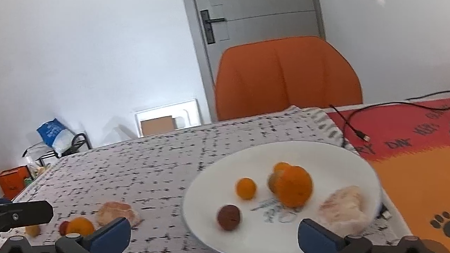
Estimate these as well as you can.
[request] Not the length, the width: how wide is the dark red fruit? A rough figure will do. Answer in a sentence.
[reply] The breadth of the dark red fruit is about 24 mm.
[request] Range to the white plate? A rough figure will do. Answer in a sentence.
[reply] The white plate sits 298 mm from the camera.
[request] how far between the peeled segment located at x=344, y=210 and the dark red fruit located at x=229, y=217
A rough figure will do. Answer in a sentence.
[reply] A straight line from the peeled segment to the dark red fruit would be 112 mm long.
